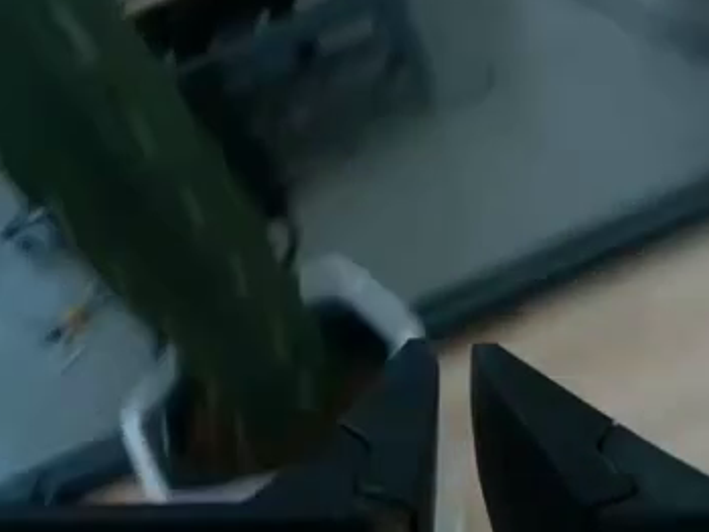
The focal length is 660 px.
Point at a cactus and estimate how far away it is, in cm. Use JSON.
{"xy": [82, 154], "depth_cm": 20.0}
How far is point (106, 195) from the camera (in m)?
0.209
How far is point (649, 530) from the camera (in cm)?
4.9
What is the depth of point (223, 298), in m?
0.241
